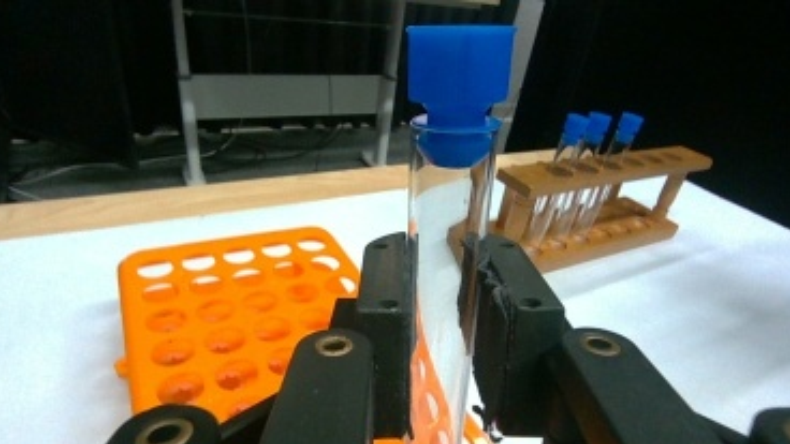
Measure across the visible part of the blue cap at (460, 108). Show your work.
True size: about 1.8 cm
Edge pixels: (460, 26), (460, 166)
Size in pixels = 166 - 26 = 140 px
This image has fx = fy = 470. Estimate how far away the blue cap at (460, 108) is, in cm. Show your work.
Depth = focal length * true size / size in pixels = 470 * 1.8 / 140 = 6.0 cm
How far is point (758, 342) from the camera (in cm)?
35.0
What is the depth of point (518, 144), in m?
1.624
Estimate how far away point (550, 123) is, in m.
1.517
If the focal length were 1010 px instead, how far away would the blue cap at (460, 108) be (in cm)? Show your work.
Depth = focal length * true size / size in pixels = 1010 * 1.8 / 140 = 13.0 cm
